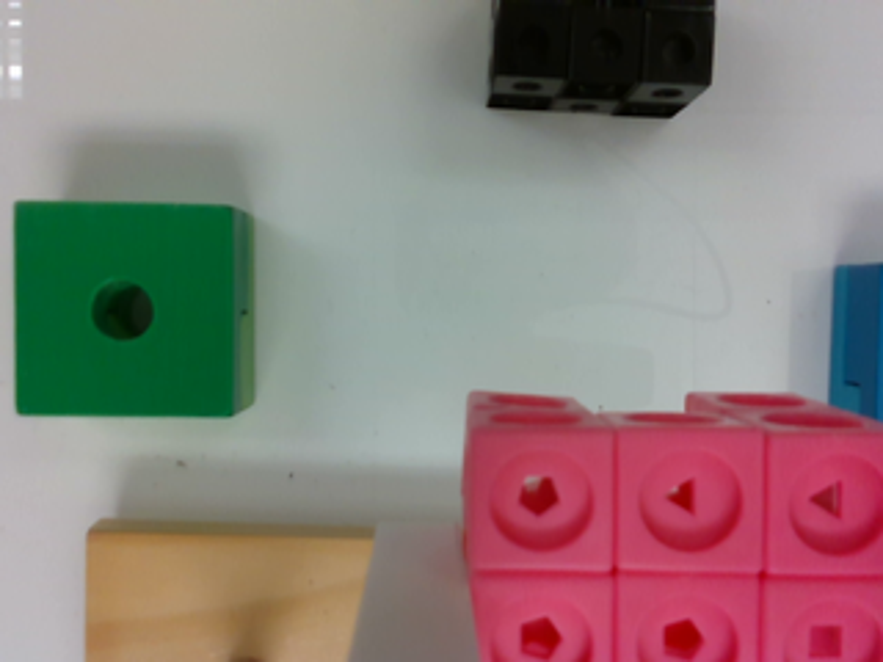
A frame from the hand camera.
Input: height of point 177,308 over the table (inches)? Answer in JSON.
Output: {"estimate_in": 1.1}
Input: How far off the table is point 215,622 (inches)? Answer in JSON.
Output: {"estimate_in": 0.7}
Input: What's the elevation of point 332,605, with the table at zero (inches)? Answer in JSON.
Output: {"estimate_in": 0.7}
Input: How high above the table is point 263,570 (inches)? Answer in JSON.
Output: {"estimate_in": 0.7}
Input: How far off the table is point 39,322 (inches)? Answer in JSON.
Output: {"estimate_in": 1.1}
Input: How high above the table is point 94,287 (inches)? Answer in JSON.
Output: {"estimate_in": 1.1}
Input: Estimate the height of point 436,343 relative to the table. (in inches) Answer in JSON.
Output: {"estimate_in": 0.0}
